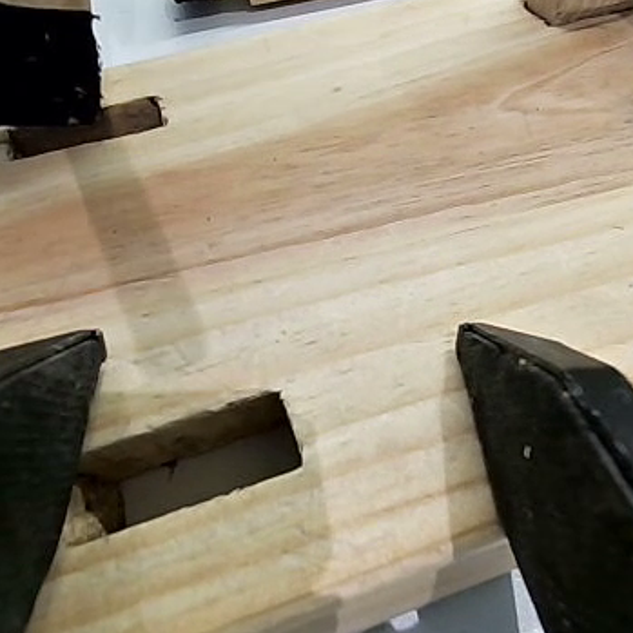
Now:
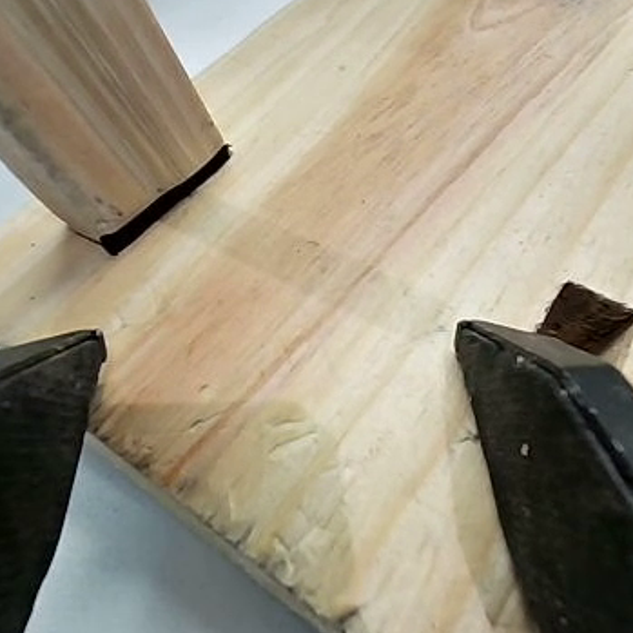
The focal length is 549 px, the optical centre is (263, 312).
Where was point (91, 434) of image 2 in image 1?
on the gripper
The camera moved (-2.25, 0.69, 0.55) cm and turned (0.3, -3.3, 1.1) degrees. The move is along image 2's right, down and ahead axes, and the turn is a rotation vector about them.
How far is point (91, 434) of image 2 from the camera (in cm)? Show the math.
Same point in image 1: it moves with the camera, so can't triangulate
Estimated depth ≈ 10.1 cm
